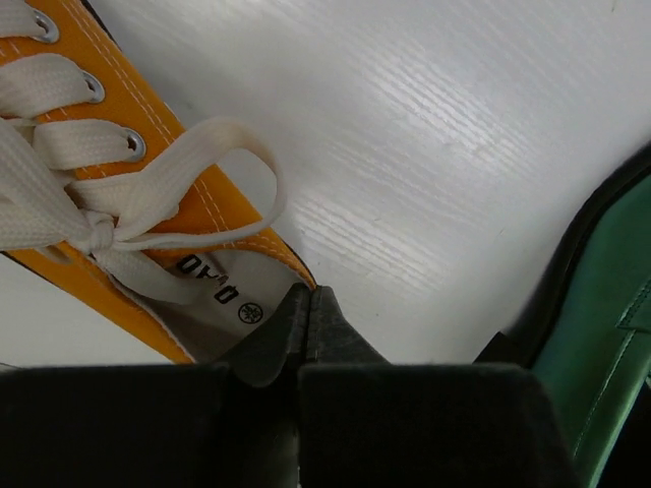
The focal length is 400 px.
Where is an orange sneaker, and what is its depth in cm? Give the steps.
Position in the image: (120, 208)
Edges: (52, 280), (176, 118)
Size in pixels = √((176 - 52)² + (280 - 118)²) = 204 px
Real size ≈ 6.6 cm
Distance = focal length × real size / size in pixels = 400 × 6.6 / 204 = 12.9 cm
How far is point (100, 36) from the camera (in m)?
0.122
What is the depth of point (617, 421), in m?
0.179
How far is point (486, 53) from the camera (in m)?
0.170
